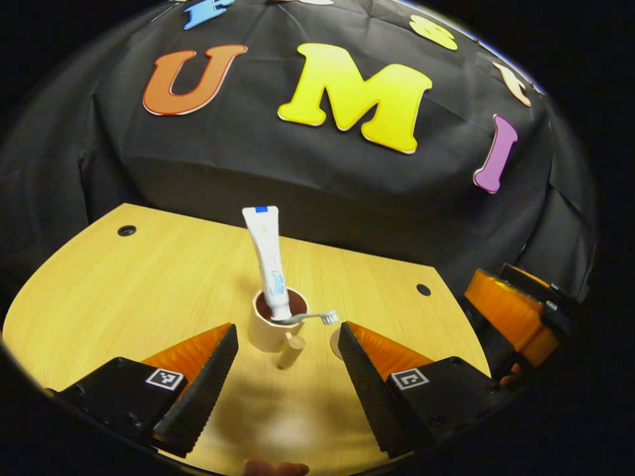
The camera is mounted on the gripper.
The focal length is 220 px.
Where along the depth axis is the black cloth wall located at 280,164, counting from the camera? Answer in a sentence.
That's 49.9 cm.
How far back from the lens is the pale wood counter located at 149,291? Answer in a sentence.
The depth is 29.3 cm.
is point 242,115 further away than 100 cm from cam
No
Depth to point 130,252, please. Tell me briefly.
Roughly 35.4 cm from the viewpoint.
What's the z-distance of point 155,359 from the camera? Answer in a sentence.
It's 7.5 cm away.
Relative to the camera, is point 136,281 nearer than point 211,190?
Yes
